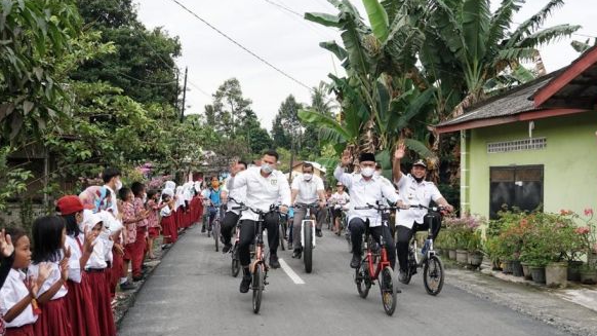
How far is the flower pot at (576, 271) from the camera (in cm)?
1043.0
